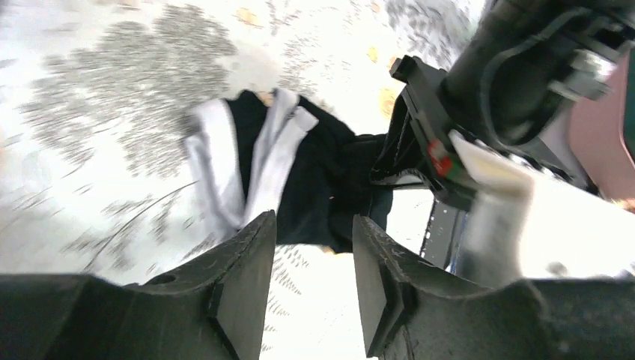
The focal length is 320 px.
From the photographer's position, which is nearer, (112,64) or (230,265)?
(230,265)

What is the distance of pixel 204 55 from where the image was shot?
8.58 inches

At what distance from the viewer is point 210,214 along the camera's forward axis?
0.22 metres

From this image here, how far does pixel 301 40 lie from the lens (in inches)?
10.49

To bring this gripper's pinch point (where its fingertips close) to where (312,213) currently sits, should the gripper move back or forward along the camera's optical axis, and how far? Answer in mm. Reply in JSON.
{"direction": "forward", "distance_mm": 86}

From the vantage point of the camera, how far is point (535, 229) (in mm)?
102

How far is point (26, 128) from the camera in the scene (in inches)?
6.38

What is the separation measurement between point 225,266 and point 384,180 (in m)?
0.17

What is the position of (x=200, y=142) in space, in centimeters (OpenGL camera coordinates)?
(-7.9, 2.7, -21.3)

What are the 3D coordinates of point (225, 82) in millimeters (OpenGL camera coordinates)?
(-66, 71, -226)

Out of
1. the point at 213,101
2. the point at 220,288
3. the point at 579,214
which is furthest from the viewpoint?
the point at 213,101

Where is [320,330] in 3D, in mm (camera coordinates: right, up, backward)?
(1, -122, -267)

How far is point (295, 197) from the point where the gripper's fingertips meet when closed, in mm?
82

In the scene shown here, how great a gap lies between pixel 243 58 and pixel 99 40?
89 millimetres

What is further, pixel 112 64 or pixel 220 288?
pixel 112 64

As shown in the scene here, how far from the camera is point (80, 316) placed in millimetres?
33

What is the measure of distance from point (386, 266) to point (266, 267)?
5.2 centimetres

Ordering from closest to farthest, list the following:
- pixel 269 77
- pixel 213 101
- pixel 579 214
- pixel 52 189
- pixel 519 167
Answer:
pixel 579 214 < pixel 519 167 < pixel 52 189 < pixel 213 101 < pixel 269 77

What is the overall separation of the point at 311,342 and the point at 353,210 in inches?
4.50

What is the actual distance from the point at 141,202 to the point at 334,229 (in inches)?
5.27

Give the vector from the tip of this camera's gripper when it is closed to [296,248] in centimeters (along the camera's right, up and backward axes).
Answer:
(-1.5, -3.3, -10.7)

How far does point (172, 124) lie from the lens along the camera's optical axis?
0.20 meters

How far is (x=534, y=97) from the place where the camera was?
138mm

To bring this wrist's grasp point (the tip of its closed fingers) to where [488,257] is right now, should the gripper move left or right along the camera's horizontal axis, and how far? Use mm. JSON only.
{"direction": "right", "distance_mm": 63}

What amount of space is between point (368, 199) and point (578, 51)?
153 millimetres

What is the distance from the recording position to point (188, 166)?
0.21 metres

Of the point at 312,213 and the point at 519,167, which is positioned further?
the point at 312,213
